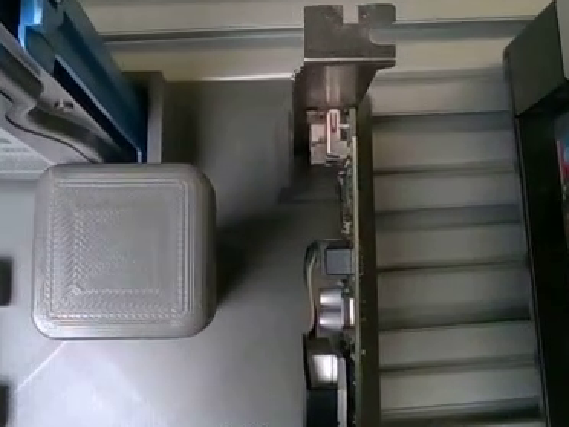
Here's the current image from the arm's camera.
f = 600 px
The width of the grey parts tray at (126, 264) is 3 cm.
